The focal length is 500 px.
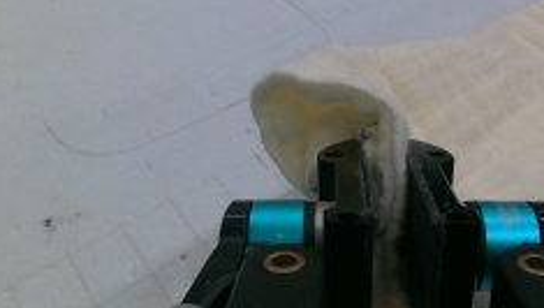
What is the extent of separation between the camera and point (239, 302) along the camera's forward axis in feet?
0.208

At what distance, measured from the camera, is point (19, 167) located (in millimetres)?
213

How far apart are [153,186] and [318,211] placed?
131 millimetres

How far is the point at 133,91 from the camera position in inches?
9.64

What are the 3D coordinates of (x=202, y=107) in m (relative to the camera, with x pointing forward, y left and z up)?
(0.236, 0.031, 0.021)

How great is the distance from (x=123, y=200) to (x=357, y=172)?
0.132 meters

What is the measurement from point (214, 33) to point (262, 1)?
42 millimetres

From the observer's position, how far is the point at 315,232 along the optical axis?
3.27 inches

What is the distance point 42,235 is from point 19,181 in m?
0.030

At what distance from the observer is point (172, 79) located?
0.819 ft

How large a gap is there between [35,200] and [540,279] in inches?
7.33

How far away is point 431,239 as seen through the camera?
7.7 centimetres

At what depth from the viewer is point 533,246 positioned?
71mm

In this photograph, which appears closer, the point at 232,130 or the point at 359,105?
the point at 359,105

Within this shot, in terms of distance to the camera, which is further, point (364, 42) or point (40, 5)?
point (40, 5)

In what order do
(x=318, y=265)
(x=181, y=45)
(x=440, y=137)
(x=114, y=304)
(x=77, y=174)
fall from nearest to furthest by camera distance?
(x=318, y=265) → (x=440, y=137) → (x=114, y=304) → (x=77, y=174) → (x=181, y=45)

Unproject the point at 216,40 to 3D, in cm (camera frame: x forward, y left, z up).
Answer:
(27.1, 2.8, 6.0)

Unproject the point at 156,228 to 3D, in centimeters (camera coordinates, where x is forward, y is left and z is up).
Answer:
(19.2, 4.2, -2.7)

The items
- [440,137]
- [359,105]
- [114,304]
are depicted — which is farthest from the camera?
[114,304]

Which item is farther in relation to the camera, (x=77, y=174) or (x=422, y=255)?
(x=77, y=174)

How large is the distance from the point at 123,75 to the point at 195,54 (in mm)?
37

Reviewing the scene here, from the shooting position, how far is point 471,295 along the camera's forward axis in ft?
0.245

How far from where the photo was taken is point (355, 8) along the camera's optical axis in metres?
0.293
